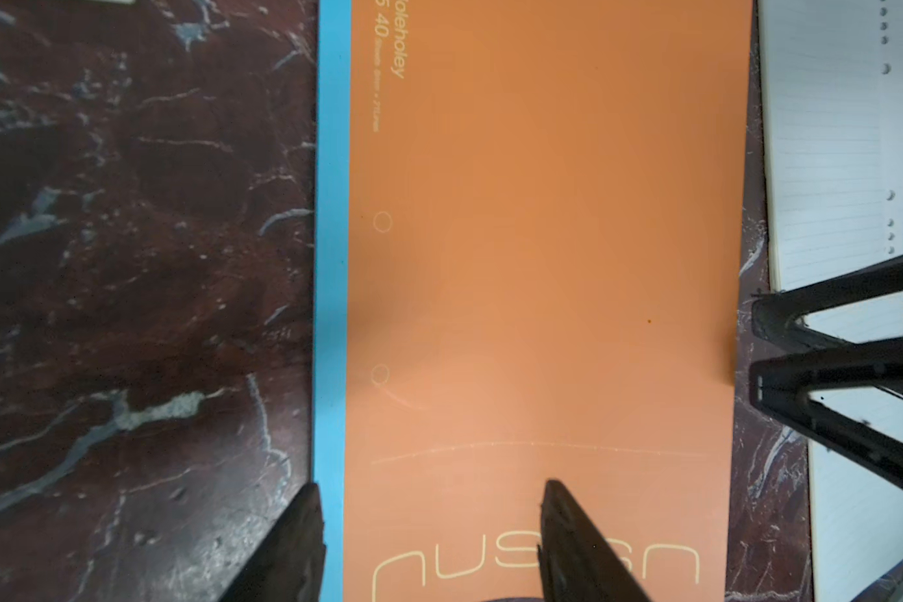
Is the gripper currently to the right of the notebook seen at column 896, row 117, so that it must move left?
No.
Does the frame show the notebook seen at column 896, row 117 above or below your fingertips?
Above.
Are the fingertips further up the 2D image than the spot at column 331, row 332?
No.
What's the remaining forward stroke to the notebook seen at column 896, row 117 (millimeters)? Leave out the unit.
271
